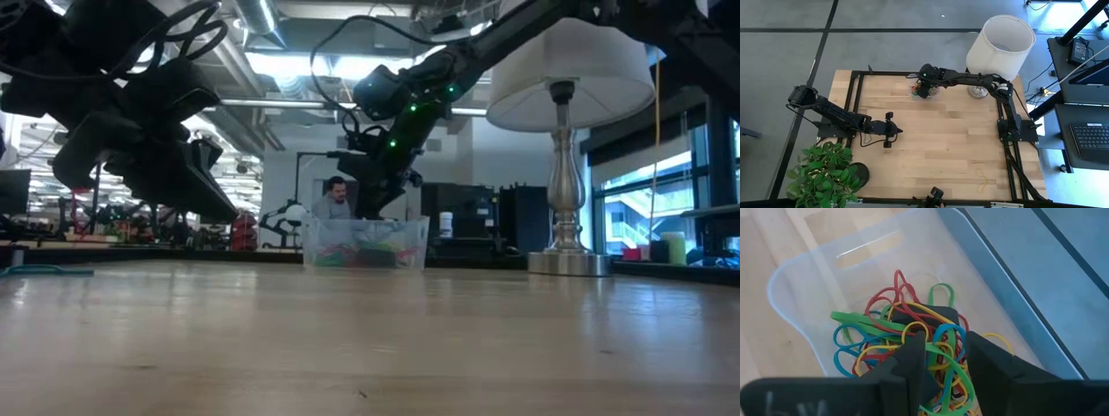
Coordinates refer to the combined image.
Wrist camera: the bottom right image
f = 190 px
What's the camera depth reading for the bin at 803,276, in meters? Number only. 0.195
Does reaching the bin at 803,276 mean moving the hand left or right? left
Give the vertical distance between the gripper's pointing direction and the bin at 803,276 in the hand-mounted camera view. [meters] up by 0.022
